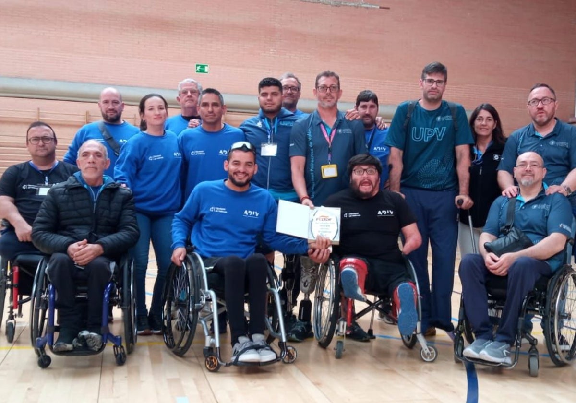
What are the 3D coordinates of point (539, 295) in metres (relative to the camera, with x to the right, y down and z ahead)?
(1.27, 0.48, 2.98)

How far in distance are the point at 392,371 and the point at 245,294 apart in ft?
2.72

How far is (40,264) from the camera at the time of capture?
2887 millimetres

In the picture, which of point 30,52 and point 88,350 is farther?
point 30,52

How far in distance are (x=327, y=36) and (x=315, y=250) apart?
780 cm

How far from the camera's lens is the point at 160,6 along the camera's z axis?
9633 mm

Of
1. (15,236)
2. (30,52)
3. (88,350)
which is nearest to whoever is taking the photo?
(88,350)

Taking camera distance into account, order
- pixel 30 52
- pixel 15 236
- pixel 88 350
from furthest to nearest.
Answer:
pixel 30 52 → pixel 15 236 → pixel 88 350

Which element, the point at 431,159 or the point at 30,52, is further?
the point at 30,52

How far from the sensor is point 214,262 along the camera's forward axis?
9.86 feet

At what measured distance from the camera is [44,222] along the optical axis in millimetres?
2986

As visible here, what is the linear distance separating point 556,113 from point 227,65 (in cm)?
617

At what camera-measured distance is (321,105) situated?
141 inches

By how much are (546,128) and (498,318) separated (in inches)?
46.6

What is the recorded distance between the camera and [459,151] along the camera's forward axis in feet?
11.7

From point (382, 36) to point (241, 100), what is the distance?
2.84 meters

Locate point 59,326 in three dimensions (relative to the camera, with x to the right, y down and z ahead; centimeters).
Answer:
(-110, 61, 286)

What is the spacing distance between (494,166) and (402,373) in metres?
1.49

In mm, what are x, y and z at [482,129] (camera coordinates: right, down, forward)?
(1228, -456, 3723)

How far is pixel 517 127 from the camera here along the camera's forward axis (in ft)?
36.9

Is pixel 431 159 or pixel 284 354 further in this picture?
pixel 431 159

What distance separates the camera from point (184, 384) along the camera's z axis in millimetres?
2646

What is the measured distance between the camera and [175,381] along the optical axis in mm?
2682
